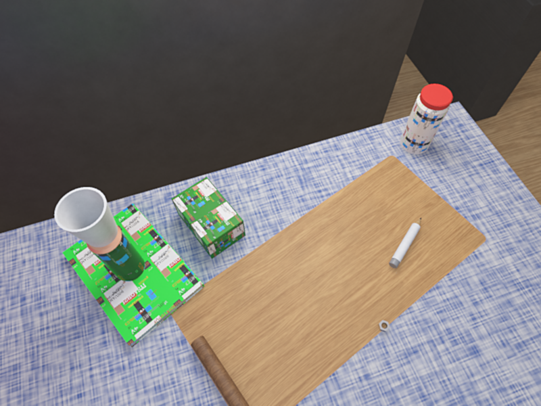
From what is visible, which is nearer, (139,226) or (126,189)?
(139,226)

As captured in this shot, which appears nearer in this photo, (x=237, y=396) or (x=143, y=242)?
(x=237, y=396)

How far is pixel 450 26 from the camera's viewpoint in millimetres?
1735

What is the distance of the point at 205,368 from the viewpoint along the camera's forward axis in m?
0.65

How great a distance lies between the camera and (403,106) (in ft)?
6.33

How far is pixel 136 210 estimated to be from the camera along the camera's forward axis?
30.70 inches

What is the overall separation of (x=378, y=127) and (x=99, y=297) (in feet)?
2.19

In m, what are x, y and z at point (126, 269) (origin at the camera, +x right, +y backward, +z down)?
(-0.239, -0.661, 0.110)

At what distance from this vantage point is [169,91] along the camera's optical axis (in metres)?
0.94

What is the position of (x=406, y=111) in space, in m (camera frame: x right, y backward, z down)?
(0.653, -1.912, -0.436)

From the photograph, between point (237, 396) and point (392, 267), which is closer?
point (237, 396)

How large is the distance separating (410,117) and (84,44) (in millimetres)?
657

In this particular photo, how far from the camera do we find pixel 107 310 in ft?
2.24

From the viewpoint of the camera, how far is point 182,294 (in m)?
0.69

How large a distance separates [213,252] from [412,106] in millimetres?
1540

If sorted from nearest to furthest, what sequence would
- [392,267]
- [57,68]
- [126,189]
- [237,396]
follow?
[237,396]
[392,267]
[57,68]
[126,189]

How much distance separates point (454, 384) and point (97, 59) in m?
0.88

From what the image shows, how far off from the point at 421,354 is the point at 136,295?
0.49 m

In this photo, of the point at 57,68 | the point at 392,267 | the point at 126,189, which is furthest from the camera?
the point at 126,189

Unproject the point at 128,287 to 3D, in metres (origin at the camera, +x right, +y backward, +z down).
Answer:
(-0.250, -0.702, 0.148)

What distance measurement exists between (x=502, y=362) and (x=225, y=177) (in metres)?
0.60

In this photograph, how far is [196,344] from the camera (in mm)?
645

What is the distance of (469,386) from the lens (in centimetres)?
63.3
